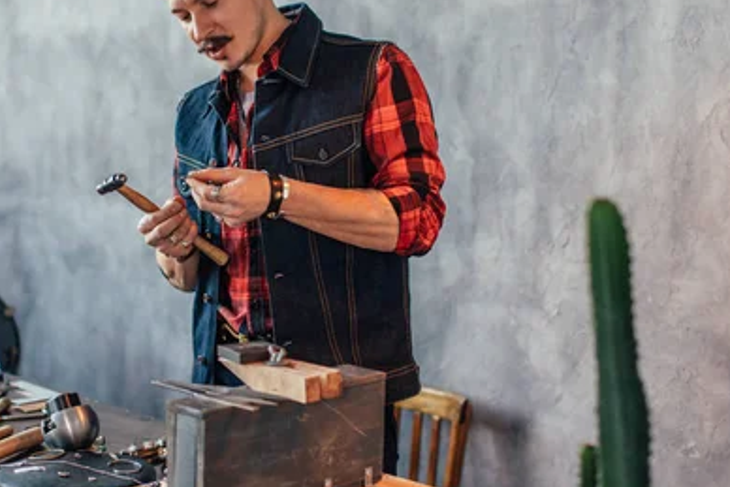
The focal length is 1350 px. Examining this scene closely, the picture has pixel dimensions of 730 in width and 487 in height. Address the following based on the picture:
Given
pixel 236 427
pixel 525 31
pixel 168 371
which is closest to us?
pixel 236 427

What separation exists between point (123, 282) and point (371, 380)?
257 cm

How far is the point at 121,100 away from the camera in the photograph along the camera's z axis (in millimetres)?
4757

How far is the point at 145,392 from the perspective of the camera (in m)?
4.81

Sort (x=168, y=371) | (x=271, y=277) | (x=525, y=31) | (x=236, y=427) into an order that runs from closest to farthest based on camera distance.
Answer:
(x=236, y=427), (x=271, y=277), (x=525, y=31), (x=168, y=371)

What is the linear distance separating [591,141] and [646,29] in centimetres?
32

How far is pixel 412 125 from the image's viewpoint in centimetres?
274

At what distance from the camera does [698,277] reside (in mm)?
3267

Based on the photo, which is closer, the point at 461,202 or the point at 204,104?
the point at 204,104

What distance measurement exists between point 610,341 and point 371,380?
1.39m

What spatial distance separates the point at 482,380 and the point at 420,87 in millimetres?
1205

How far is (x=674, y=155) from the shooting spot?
3.28m

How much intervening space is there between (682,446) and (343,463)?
1221 millimetres

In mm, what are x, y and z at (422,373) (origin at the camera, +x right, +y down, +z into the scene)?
(165, 374, 3916)

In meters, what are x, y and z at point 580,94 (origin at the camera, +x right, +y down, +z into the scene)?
(0.55, -0.38, 3.46)

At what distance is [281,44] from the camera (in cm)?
282

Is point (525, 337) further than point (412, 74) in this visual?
Yes

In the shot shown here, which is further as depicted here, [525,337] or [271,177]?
[525,337]

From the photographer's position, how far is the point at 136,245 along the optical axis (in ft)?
15.7

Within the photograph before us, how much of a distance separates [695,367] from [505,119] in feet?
2.74

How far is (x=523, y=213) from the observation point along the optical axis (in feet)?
11.9

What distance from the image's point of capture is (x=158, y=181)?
464cm

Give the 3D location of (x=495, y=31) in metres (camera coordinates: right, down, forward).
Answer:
(0.35, -0.57, 3.63)
